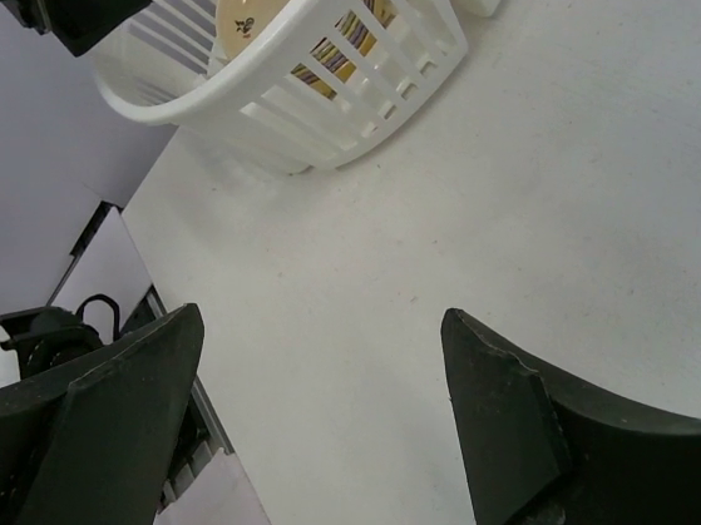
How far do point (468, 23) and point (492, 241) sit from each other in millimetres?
194

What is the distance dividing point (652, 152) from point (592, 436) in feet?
0.93

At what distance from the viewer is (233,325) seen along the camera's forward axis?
1.536ft

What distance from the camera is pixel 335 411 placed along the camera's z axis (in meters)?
0.37

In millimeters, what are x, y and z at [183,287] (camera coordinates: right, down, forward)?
(-183, 28, 535)

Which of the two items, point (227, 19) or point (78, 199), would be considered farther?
point (78, 199)

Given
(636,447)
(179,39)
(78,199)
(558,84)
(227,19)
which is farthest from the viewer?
(78,199)

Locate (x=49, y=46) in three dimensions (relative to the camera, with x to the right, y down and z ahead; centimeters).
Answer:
(-35.3, -25.3, 56.4)

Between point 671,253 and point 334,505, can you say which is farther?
point 334,505

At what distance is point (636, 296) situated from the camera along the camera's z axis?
0.898 ft

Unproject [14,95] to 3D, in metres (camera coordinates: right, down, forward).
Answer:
(-0.400, -0.198, 0.571)

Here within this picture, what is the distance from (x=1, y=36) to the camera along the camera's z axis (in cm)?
53.4

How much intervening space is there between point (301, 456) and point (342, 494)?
0.05m

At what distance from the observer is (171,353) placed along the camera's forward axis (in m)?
0.12

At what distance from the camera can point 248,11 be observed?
0.46 meters

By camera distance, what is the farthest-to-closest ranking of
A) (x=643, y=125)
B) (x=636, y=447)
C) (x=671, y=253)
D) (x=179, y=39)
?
(x=179, y=39) → (x=643, y=125) → (x=671, y=253) → (x=636, y=447)

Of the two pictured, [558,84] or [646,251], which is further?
[558,84]

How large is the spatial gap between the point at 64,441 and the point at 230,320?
1.330ft

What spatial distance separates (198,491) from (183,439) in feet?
0.18

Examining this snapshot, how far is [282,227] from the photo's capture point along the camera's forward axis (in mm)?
468

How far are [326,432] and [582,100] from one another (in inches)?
11.60

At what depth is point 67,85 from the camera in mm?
595

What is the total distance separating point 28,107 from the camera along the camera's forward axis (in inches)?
23.05
